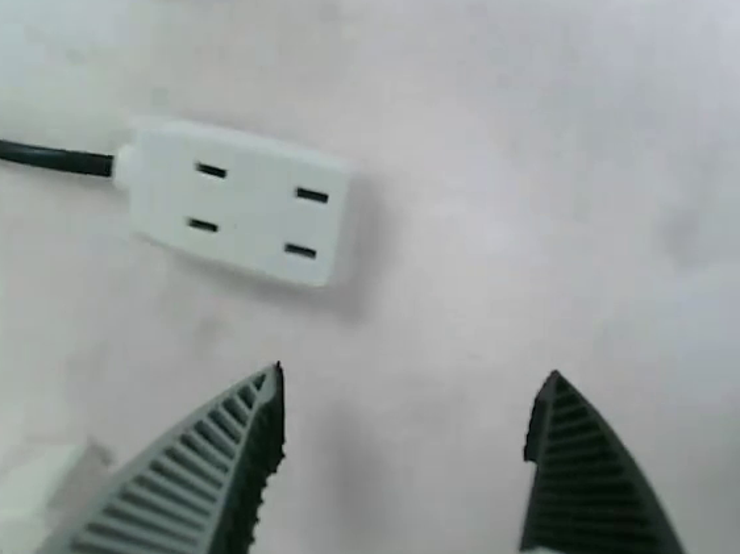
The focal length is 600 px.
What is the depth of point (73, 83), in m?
0.125
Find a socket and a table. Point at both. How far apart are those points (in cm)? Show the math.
Socket: pixel (242, 203), depth ≈ 12.7 cm
Table: pixel (582, 119), depth ≈ 11.8 cm
Difference across the image ≈ 7.0 cm
Depth difference = 12.7 − 11.8 = 0.9 cm
Distance = √(difference across the image² + depth difference²) = √(7.0² + 0.9²) = 7.1 cm
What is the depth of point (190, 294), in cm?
14.0
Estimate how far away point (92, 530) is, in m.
0.090
